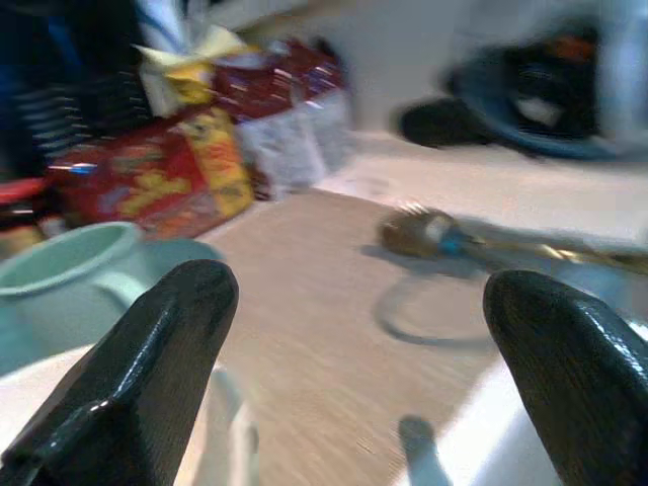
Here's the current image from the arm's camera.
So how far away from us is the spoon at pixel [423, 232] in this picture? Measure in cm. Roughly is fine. Approximately 31 cm
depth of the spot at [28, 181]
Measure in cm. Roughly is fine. Approximately 41 cm
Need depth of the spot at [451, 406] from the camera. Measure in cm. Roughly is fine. Approximately 19 cm
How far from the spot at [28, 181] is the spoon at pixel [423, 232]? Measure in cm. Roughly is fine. Approximately 39 cm
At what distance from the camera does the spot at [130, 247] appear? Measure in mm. Approximately 255 mm
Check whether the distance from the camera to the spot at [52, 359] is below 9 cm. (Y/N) N
